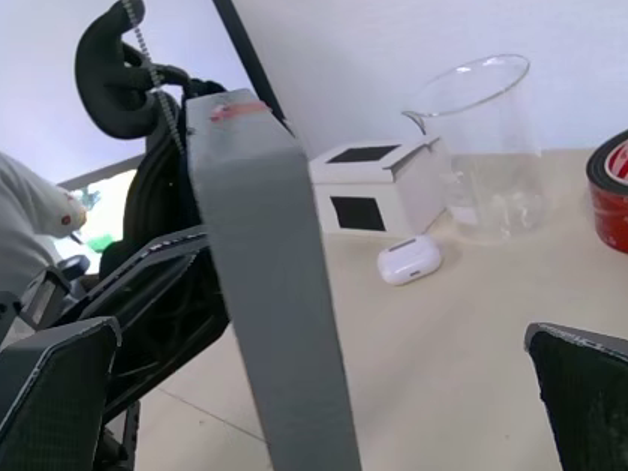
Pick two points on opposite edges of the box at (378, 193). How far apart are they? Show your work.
Actual size ~ 9.0 cm
Opposite edges: (377, 142), (380, 231)
Size in pixels = sqrt((380 - 377)**2 + (231 - 142)**2) = 89 px
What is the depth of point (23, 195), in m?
0.927
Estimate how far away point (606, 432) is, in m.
0.078
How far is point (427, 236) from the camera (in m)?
0.526
